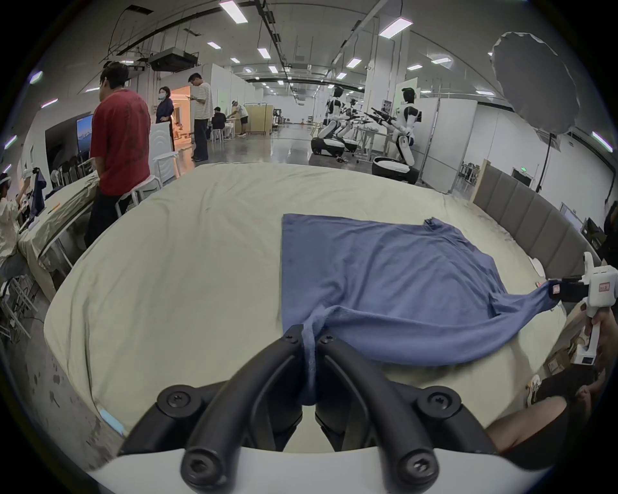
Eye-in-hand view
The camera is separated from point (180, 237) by 367 mm.
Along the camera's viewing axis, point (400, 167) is 2288 mm out.
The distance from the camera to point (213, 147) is 4173 mm.
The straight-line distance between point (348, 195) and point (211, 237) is 491 mm.
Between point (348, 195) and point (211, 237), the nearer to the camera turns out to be point (211, 237).
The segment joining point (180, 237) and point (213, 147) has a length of 5279 mm.
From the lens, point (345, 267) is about 344 mm away.
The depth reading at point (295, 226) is 440 mm.
